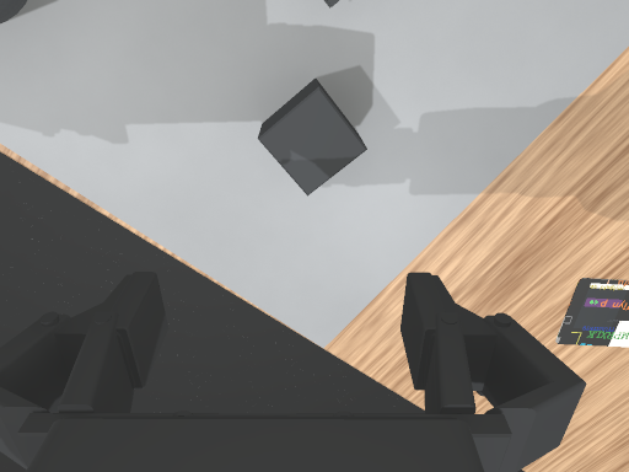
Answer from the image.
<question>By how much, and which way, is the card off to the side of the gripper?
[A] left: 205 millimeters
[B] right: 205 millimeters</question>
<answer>B</answer>
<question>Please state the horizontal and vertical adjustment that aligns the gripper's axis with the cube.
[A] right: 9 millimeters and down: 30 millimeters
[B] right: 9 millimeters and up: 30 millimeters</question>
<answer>B</answer>
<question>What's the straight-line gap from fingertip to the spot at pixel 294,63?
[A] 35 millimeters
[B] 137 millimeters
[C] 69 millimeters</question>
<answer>B</answer>
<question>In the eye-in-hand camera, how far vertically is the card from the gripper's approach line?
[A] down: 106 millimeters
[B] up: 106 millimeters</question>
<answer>A</answer>
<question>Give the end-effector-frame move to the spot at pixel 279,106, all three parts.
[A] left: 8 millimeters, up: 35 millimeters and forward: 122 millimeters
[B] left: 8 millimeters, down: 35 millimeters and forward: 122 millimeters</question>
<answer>A</answer>
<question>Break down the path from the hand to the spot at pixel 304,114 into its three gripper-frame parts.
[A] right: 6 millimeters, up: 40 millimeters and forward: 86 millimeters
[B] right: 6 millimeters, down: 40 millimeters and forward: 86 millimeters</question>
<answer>A</answer>
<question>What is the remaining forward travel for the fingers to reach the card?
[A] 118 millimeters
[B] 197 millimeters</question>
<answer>A</answer>
